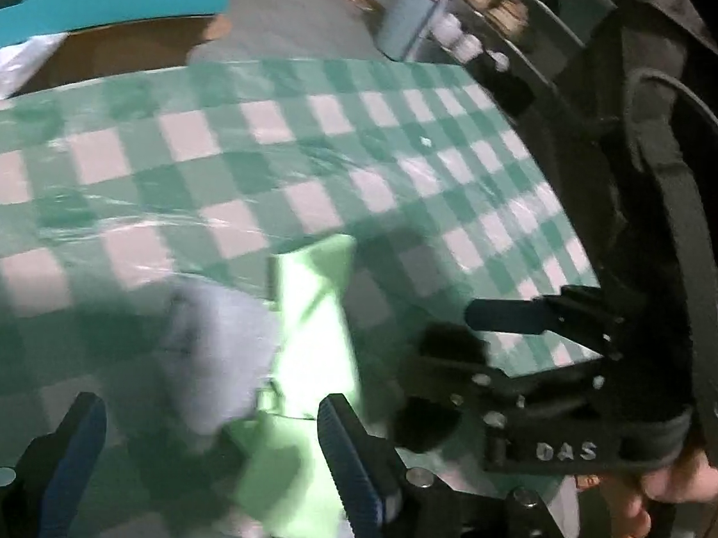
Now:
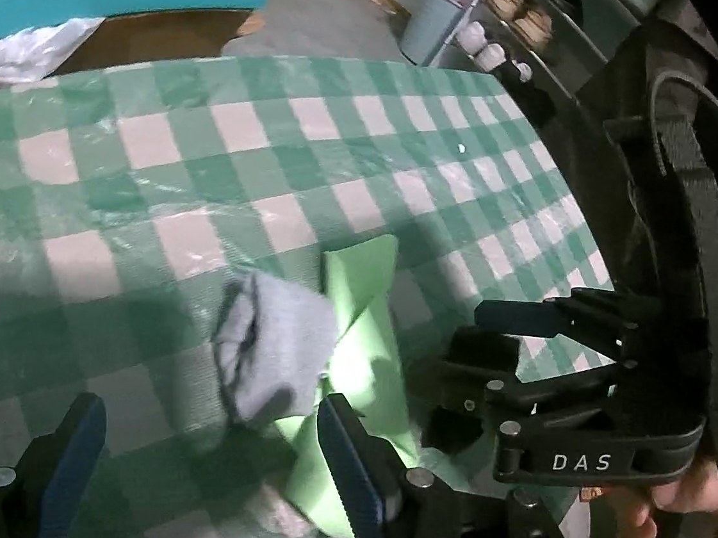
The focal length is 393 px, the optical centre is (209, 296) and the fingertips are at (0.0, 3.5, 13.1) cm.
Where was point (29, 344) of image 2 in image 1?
out of view
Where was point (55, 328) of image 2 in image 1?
[10, 341]
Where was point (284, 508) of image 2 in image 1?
[237, 510]
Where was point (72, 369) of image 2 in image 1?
[26, 380]
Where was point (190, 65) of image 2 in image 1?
[139, 77]
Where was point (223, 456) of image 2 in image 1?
[171, 461]
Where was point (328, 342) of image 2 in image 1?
[266, 347]
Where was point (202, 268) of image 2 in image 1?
[149, 278]
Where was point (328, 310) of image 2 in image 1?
[268, 314]
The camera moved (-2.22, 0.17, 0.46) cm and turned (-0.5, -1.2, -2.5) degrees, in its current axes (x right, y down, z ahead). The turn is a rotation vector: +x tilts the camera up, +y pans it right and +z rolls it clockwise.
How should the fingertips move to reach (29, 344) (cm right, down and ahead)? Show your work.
Same point in image 1: out of view, so can't triangulate
Depth by eye: about 15.3 cm
Right of the camera: about -7.6 cm
Down from the camera: about 2.1 cm
From the fingertips = (right, down, depth) - fingertips = (-7.6, 2.1, 15.3) - (0.0, 3.5, 13.1) = (-7.6, -1.4, 2.2) cm
Between the fingers? no
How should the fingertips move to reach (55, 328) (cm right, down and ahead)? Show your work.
Same point in image 1: (10, 341)
Lens distortion: too large to triangulate
Depth by eye: about 16.1 cm
Right of the camera: about -6.7 cm
Down from the camera: about 1.4 cm
From the fingertips = (right, down, depth) - fingertips = (-6.7, 1.4, 16.1) - (0.0, 3.5, 13.1) = (-6.7, -2.1, 3.0) cm
Between the fingers? no
